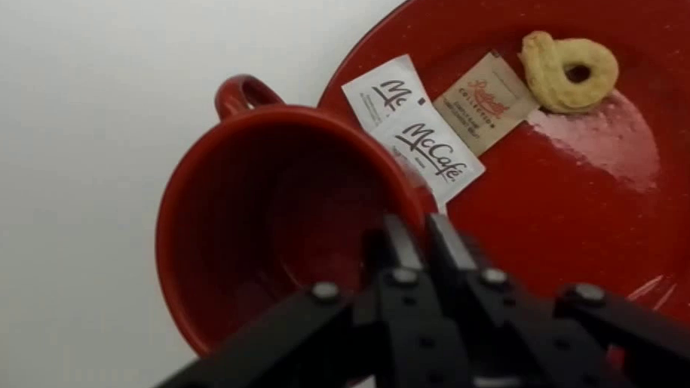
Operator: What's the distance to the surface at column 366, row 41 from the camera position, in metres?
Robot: I'd say 0.313 metres.
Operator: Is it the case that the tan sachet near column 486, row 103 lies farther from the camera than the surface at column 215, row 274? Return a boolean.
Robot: True
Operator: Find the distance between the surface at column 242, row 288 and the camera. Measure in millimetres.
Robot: Roughly 233 millimetres from the viewpoint.
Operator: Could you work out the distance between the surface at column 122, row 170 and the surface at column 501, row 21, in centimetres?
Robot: Roughly 25.4 centimetres.
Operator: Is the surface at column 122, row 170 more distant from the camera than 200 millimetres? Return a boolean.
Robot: True
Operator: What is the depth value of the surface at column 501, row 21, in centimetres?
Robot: I'd estimate 31.0 centimetres.
